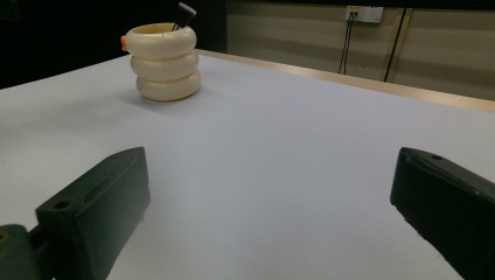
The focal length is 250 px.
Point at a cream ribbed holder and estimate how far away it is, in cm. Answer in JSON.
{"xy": [160, 48], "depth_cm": 33.9}
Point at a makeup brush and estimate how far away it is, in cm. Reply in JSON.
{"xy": [186, 13], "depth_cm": 36.8}
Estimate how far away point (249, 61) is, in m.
0.61
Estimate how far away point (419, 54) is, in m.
1.25
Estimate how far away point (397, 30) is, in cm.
124.0
